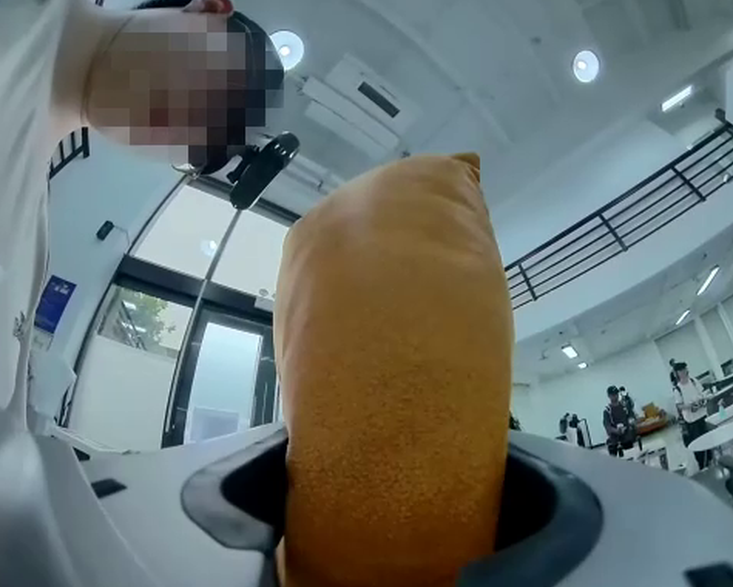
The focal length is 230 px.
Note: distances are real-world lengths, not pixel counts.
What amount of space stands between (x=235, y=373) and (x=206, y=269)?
122.7 cm

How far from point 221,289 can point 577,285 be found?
14.713 feet

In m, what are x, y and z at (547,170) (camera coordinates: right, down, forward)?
(3.195, -2.302, 3.274)

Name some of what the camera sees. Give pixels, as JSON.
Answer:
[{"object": "pillow", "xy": [394, 424]}]

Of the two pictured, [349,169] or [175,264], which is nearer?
[175,264]

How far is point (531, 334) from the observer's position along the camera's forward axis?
2849 millimetres

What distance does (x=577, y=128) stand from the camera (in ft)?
9.262

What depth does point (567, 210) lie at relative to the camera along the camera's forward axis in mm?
3001

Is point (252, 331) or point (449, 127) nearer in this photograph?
point (252, 331)

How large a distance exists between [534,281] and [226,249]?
447.7 cm

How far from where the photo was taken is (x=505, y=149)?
404.3 cm

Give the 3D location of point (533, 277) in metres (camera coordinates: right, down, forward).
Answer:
(2.685, -0.301, 3.236)

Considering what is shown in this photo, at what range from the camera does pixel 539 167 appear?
3423 mm

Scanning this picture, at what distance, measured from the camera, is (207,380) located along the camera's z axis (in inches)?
74.82

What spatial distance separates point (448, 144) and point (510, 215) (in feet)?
6.212

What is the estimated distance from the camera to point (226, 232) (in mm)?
2781

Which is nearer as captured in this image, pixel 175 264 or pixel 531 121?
pixel 175 264

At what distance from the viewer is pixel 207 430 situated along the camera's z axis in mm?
1686
